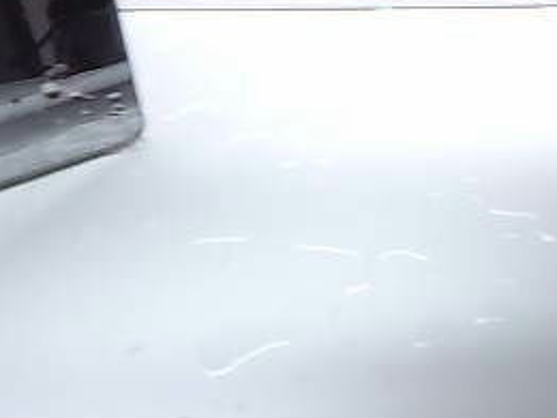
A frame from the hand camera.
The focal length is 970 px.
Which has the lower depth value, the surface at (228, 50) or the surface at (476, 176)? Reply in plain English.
Comparing how far the surface at (228, 50) and the surface at (476, 176) are from the camera, the nearer is the surface at (476, 176).
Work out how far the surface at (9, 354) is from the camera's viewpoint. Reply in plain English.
The surface at (9, 354) lies at roughly 29 cm from the camera.
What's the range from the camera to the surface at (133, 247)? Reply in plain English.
Looking through the camera, the surface at (133, 247) is about 33 cm away.
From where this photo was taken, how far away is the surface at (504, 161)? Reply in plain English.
The estimated depth of the surface at (504, 161) from the camera is 37 cm.
